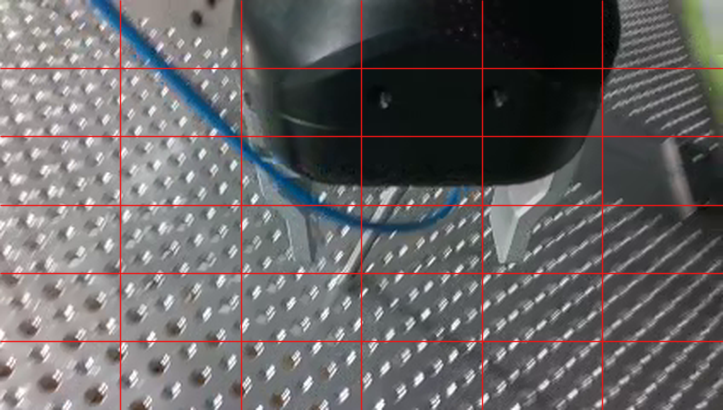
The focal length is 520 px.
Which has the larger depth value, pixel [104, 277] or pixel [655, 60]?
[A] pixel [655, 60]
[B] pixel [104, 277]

[A] pixel [655, 60]

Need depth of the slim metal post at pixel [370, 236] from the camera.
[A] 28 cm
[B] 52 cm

[A] 28 cm

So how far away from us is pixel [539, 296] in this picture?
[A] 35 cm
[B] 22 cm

[A] 35 cm

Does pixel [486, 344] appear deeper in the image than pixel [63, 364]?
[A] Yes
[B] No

[A] Yes

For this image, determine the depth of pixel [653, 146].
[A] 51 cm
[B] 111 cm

[A] 51 cm

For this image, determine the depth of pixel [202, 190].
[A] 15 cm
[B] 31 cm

[B] 31 cm

